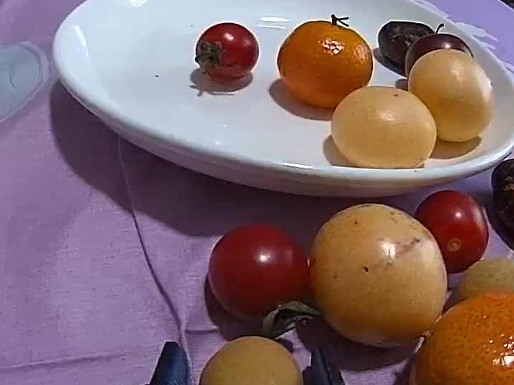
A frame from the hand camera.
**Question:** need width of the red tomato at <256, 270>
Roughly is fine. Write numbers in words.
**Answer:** Three centimetres

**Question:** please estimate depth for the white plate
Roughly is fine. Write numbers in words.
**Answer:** Twenty-three centimetres

